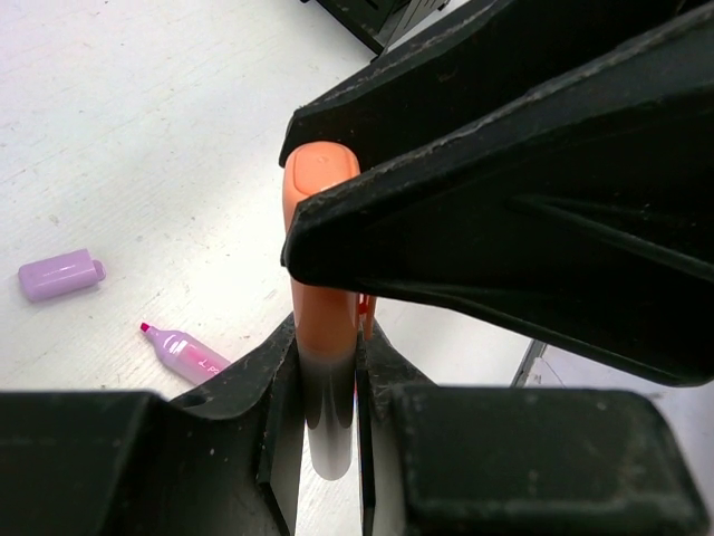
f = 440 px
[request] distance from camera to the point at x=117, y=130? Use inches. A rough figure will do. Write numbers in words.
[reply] thirteen inches
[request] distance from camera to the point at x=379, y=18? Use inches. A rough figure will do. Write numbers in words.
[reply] seventeen inches
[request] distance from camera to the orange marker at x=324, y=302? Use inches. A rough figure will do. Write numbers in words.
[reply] four inches
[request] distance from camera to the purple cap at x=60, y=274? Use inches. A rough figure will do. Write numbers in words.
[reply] eleven inches
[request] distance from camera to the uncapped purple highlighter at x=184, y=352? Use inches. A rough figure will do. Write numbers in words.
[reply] eleven inches
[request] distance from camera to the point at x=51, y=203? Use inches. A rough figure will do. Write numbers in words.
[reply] twelve inches
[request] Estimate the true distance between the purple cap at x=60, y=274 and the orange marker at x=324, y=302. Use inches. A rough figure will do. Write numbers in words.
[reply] ten inches
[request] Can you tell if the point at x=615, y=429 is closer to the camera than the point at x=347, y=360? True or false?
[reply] true
